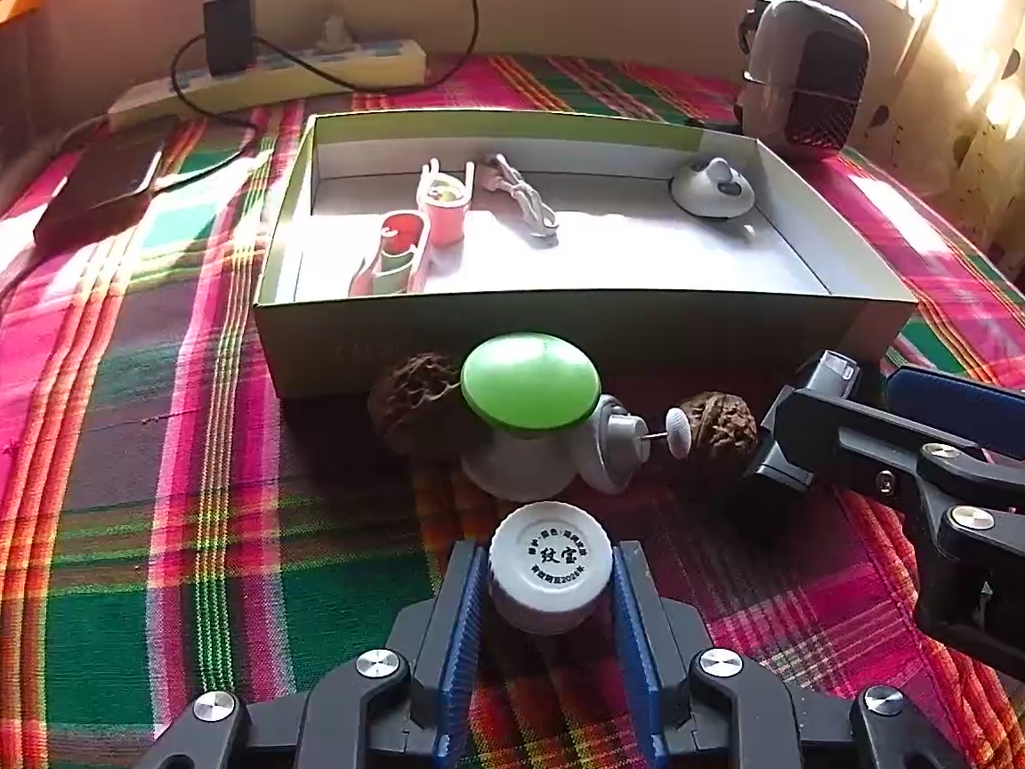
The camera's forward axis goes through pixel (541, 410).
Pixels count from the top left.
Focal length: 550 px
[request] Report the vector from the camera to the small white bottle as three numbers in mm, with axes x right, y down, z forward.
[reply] (1, 30, 112)
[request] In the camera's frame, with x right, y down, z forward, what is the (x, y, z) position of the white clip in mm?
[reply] (-7, -98, 226)
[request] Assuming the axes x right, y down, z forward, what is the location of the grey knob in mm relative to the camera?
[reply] (87, -118, 252)
